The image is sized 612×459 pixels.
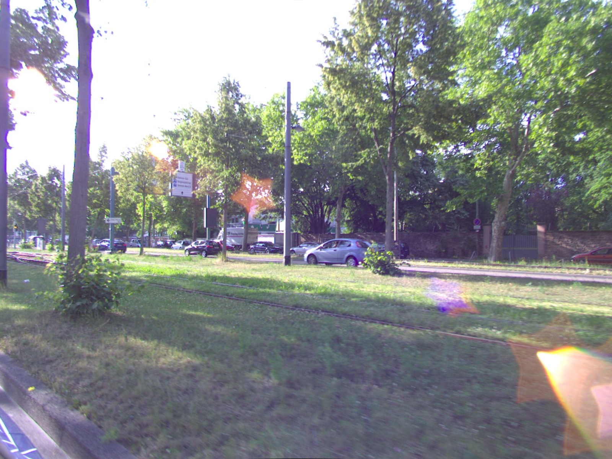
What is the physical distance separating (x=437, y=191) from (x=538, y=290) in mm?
34952

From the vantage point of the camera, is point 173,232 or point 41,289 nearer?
point 41,289

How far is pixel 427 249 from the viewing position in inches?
1530

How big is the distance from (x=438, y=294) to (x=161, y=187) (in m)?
24.5

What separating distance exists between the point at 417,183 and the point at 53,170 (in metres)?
38.8

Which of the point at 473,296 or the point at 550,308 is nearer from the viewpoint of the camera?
the point at 550,308

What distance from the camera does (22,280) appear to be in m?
12.4

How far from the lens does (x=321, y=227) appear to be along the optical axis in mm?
52108

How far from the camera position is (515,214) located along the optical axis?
55858mm

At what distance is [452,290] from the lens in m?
10.6

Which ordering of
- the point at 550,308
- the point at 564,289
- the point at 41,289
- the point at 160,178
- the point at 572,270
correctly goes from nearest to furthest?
the point at 550,308 → the point at 41,289 → the point at 564,289 → the point at 572,270 → the point at 160,178

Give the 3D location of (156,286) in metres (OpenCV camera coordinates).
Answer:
(-4.37, 1.61, 11.09)

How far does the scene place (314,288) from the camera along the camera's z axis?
10.1 meters

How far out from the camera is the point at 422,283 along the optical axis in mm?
12074

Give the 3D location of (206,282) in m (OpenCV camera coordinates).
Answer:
(-3.12, 1.61, 11.93)

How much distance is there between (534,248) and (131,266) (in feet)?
102

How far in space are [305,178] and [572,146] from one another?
19.4 metres

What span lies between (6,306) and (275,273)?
9.24 metres

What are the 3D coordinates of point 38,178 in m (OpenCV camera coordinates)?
(-33.22, -6.19, 46.85)

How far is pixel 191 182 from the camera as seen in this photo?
35990 mm

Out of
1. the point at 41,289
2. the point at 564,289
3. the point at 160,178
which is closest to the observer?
the point at 41,289

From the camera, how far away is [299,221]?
56.5 meters

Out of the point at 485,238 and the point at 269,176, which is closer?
the point at 269,176
